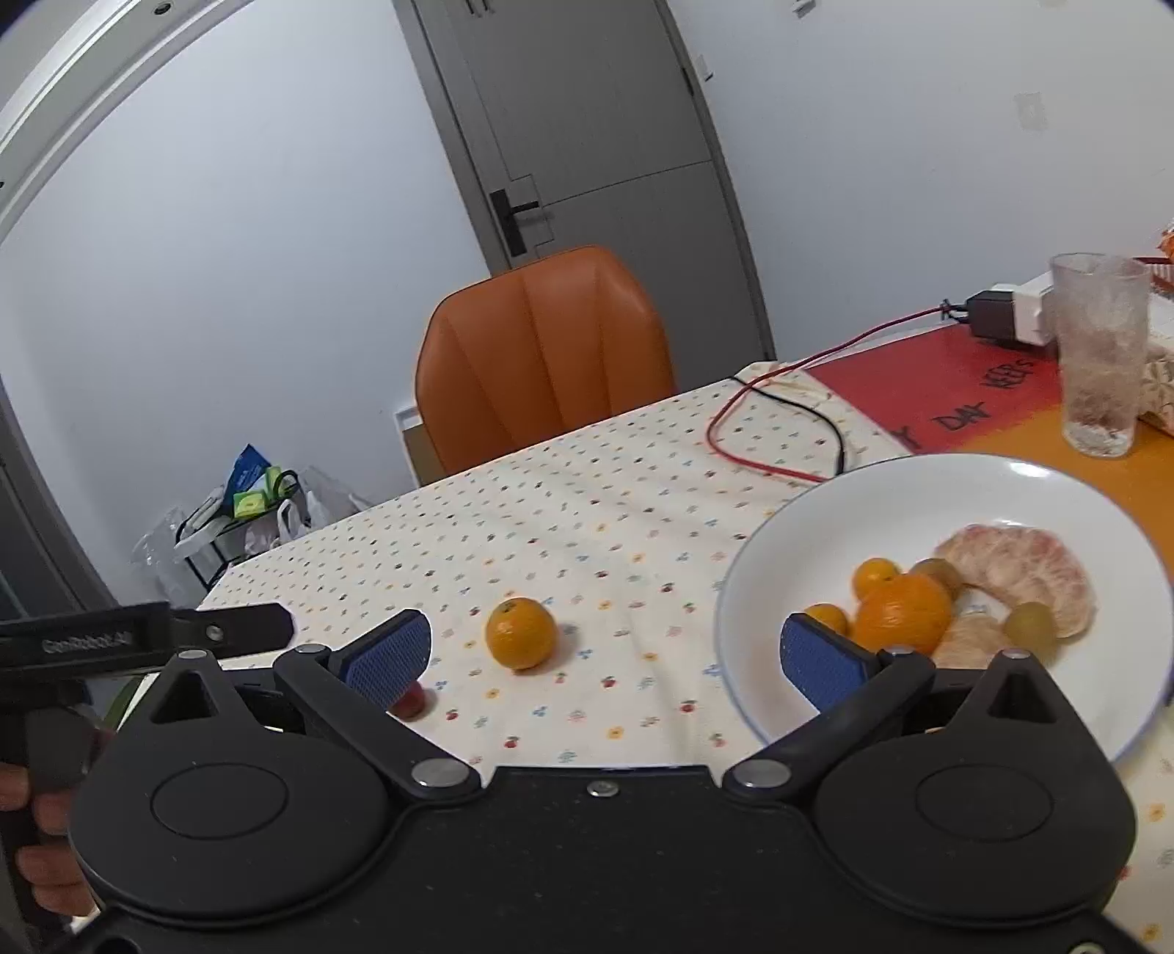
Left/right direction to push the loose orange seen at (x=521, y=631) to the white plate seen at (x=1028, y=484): right.
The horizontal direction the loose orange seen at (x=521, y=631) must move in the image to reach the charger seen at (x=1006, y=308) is right.
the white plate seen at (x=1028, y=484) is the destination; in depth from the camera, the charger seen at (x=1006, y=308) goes closer
